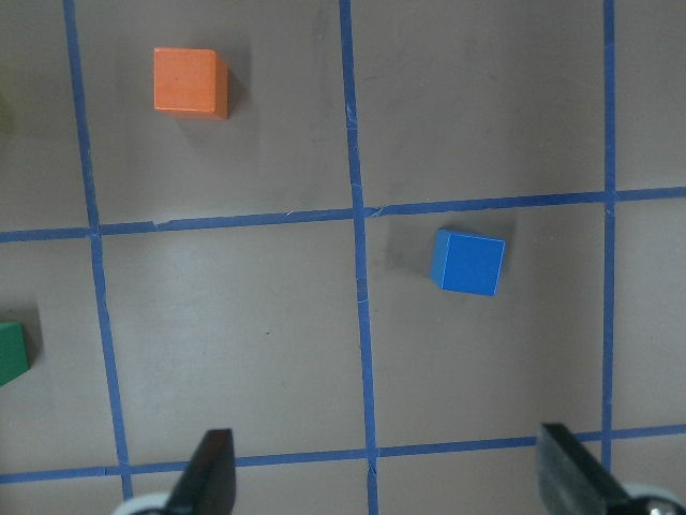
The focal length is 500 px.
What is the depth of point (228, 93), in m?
0.446
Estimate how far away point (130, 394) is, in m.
0.481
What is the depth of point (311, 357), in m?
0.480
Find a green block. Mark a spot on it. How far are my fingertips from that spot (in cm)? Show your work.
Where the fingertips would meet: pixel (381, 437), depth ≈ 16.0 cm
Green block: pixel (13, 349), depth ≈ 45.2 cm
Forward = object depth - fingertip depth = 45.2 - 16.0 = 29.2 cm
Right of the fingertips ≈ -31.4 cm
Down from the fingertips ≈ 2.6 cm
Total distance = sqrt(forward^2 + right^2 + down^2) = sqrt(29.2^2 + (-31.4)^2 + 2.6^2) = 43.0 cm
